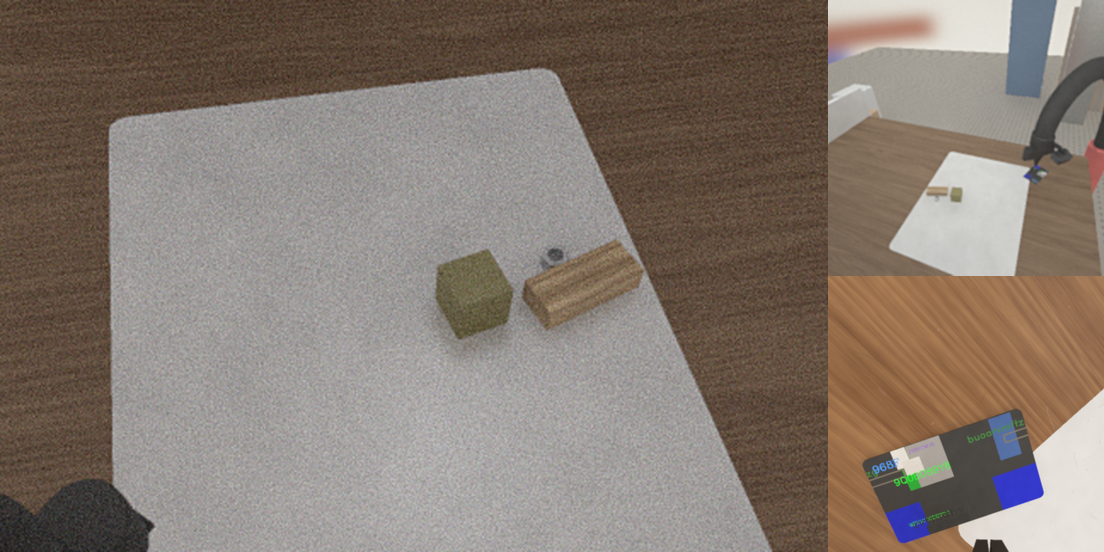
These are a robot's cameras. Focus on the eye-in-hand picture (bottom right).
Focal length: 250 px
The distance from the camera to the point at [980, 312] is 5 inches.
Measured from the camera, the closer of the point at [1052, 525] and the point at [839, 428] is the point at [839, 428].
Judging by eye, the card located at [956, 476] is 5 inches from the camera.
The point at [1057, 448] is more remote from the camera than the point at [841, 324] by 1 inch.
The z-distance from the camera to the point at [1061, 483] is 6 inches.
The estimated depth of the point at [846, 550] from the camera is 5 inches.
